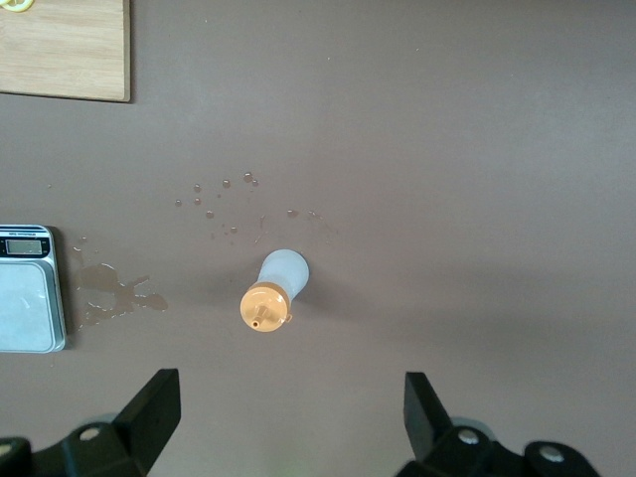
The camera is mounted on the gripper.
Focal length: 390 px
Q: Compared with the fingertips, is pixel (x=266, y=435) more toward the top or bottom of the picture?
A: Pixel (x=266, y=435) is nearer the bottom of the picture than the fingertips.
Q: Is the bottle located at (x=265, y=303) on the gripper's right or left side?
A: For the bottle located at (x=265, y=303), it's left.
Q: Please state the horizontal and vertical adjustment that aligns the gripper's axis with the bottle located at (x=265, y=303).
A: You'd move 46 mm left and 39 mm down.
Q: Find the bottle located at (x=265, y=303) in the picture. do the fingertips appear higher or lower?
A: The fingertips are lower in the picture.
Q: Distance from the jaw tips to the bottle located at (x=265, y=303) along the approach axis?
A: Around 253 mm forward.
